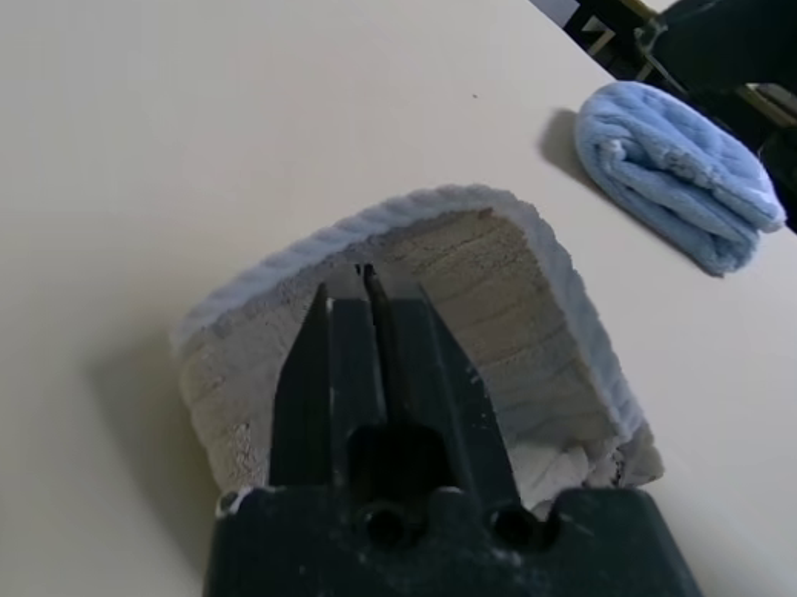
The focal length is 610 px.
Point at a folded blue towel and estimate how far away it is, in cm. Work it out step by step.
Pixel: (679, 172)
Opposite edges: (585, 102), (760, 236)
Apparent size = √((760 − 585)² + (236 − 102)²) = 220 px
Real size ≈ 15.4 cm
Depth = focal length × real size ÷ apparent size = 610 × 15.4 ÷ 220 = 42.7 cm
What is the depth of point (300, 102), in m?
0.359
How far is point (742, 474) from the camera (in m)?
0.303
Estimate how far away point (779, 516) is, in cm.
29.5
